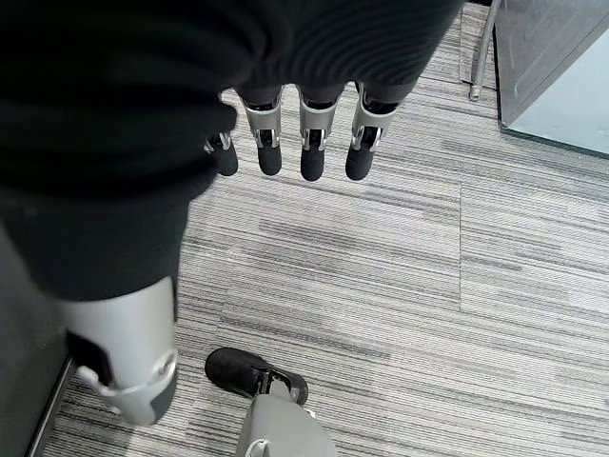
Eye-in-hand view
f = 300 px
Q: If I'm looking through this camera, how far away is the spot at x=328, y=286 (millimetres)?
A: 600 millimetres
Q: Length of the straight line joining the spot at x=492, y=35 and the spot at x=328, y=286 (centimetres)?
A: 89.3 centimetres
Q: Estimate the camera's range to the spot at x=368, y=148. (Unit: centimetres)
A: 15.0 centimetres
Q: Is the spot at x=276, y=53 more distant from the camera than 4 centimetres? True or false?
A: true
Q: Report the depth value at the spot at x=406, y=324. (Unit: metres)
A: 0.576 metres
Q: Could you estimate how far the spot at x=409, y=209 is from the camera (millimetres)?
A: 664 millimetres
